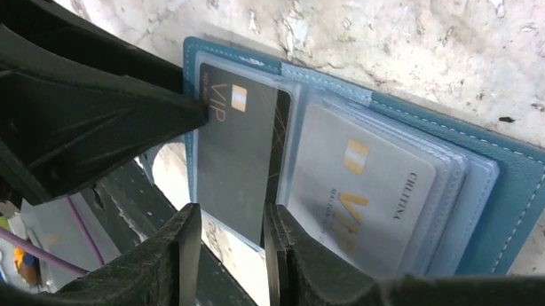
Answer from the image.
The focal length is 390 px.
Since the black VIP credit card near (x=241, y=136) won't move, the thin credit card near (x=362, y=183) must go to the left in the image to meet it.
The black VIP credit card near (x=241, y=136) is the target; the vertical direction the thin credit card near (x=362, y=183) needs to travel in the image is up.
